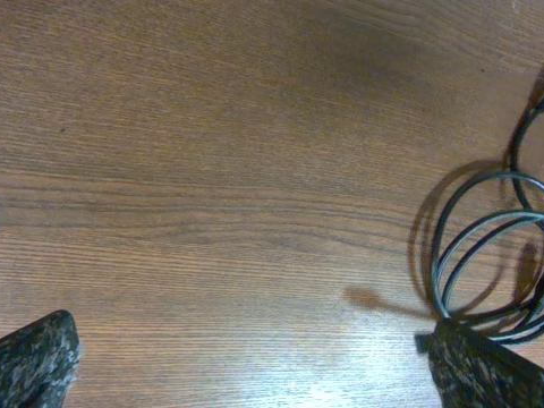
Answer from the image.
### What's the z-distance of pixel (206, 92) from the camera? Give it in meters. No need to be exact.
Roughly 0.23 m.

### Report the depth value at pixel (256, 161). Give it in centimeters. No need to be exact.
It's roughly 25 cm from the lens.

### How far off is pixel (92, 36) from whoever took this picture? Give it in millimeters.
206 mm.

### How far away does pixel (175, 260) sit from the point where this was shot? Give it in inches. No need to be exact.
Around 9 in.

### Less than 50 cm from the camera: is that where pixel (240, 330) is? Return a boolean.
true

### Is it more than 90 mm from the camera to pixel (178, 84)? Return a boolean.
true

